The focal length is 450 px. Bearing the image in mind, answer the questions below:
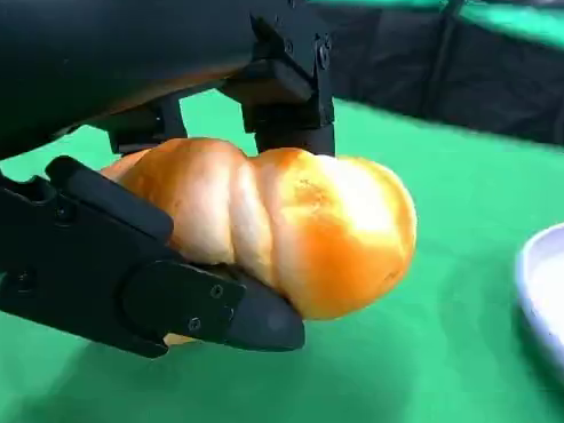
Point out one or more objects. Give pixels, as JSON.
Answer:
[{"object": "roll", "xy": [284, 223]}]

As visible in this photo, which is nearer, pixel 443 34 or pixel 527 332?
pixel 527 332

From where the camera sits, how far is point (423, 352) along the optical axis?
0.659ft

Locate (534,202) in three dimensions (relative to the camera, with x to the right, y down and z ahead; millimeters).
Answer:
(192, -7, 349)

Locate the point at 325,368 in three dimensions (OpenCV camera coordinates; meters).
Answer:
(0.018, 0.064, 0.188)

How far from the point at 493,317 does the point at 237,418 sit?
5.37 inches

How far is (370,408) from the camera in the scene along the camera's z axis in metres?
0.173

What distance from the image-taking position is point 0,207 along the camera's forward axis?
0.072m

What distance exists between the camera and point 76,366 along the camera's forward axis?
0.175m

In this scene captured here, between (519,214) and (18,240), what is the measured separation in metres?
0.332

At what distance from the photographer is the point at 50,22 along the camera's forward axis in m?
0.058

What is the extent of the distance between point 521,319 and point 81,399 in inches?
7.88

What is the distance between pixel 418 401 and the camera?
177 mm

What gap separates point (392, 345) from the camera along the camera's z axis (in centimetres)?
20.3

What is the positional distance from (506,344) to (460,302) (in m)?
0.030

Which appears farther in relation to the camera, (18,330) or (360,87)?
(360,87)

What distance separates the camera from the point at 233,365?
0.185m

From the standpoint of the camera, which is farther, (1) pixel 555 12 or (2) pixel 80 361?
(1) pixel 555 12
